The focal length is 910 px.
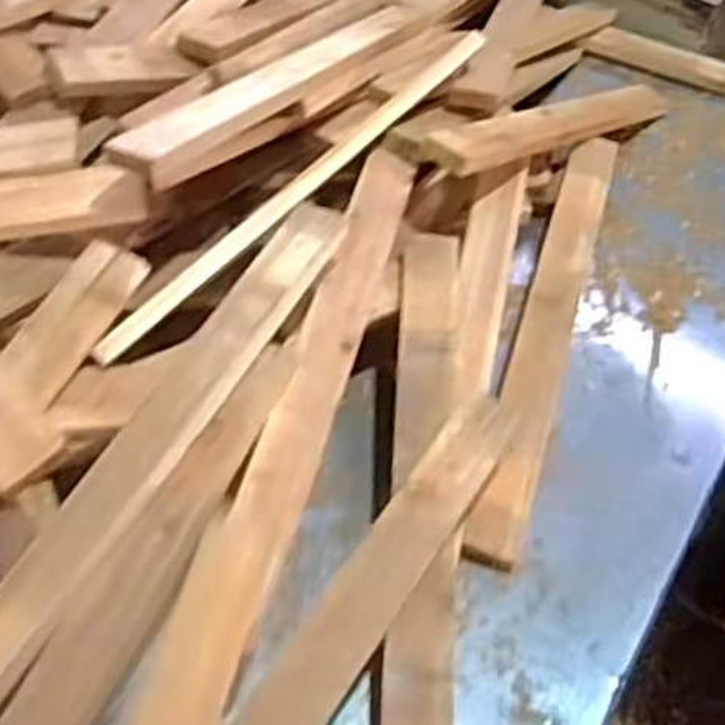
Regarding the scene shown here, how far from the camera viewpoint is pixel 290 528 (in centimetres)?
70.6

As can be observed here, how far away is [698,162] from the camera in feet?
3.842

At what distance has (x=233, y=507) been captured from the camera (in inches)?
27.62

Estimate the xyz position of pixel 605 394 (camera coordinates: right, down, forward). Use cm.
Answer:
(23.5, 2.5, 90.5)

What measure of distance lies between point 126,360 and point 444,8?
0.644 meters

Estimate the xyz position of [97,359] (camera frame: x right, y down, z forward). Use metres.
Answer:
(-0.210, -0.008, 0.747)

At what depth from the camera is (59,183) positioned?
761 mm

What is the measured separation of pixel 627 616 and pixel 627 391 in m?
0.217

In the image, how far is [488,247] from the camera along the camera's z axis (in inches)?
35.60

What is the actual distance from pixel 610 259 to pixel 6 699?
71.7 centimetres

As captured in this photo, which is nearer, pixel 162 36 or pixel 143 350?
pixel 143 350

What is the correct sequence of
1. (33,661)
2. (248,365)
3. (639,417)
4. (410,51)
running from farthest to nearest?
(410,51), (639,417), (248,365), (33,661)

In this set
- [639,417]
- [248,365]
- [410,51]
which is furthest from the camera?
[410,51]

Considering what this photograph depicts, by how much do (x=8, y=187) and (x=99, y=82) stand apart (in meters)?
0.143

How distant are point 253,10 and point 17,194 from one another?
1.288 feet

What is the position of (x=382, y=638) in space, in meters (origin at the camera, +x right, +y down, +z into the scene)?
(0.015, 0.188, 0.716)

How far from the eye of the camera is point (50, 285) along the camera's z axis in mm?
749

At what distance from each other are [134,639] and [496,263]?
45.6 centimetres

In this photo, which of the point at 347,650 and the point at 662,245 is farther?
the point at 662,245

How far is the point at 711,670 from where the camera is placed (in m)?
1.522

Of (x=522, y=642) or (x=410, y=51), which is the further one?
(x=410, y=51)

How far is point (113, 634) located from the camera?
66.9 centimetres

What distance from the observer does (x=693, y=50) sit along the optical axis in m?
1.257
